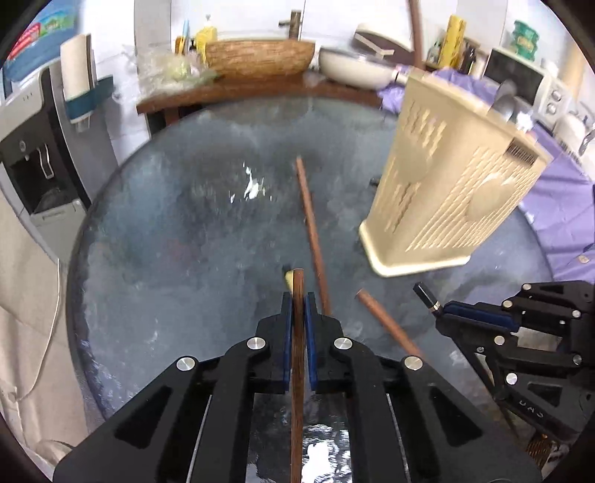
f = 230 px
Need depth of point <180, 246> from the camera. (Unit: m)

0.190

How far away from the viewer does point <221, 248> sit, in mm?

193

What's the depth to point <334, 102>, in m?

0.497

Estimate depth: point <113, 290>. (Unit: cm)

15.1

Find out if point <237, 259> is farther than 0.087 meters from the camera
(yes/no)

yes

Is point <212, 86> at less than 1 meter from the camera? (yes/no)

yes

